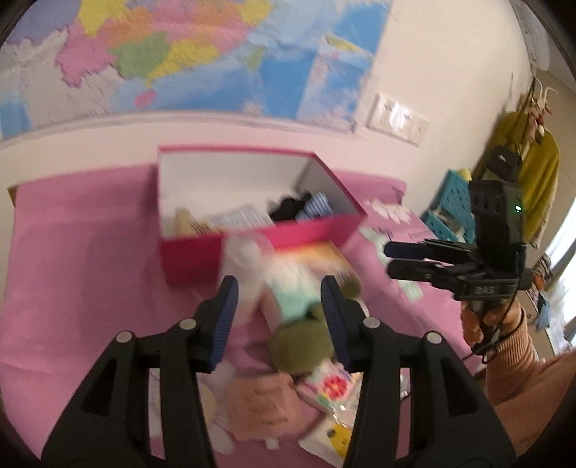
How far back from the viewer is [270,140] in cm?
39.4

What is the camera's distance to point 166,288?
0.243m

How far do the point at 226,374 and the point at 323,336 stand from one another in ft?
0.357

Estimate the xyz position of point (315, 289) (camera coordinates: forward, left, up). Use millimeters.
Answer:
(236, -39, -68)

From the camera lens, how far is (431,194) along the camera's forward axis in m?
0.774

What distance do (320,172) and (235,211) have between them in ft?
0.554

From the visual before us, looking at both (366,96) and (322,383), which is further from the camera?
(366,96)

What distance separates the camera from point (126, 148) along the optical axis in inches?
11.21

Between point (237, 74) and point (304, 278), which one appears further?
point (237, 74)

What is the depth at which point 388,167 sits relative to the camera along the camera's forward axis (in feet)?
1.838

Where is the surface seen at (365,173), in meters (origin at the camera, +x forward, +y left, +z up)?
(0.540, -0.224, 0.141)

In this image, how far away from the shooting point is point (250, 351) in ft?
0.709

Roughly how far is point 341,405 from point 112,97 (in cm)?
50.4

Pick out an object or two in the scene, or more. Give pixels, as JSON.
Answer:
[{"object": "pink cloth", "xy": [83, 274]}]

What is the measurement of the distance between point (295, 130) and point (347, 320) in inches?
15.28

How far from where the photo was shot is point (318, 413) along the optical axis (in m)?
0.174

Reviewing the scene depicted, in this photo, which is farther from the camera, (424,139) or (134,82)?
(424,139)

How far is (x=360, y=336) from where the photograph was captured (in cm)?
6.9
